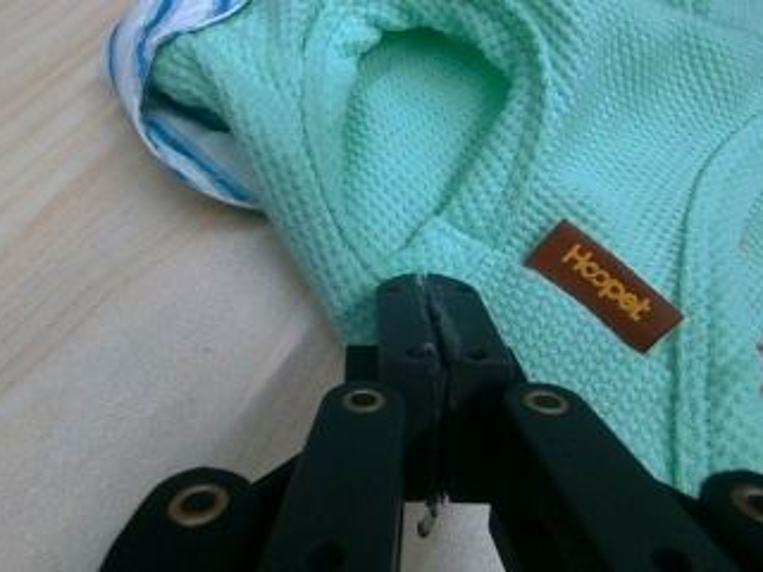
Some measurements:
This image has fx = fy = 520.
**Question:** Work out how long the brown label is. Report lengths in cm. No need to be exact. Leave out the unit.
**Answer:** 3

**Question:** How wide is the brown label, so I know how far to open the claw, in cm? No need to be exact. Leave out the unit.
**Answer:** 1

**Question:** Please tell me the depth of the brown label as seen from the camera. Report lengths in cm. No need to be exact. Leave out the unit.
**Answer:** 10

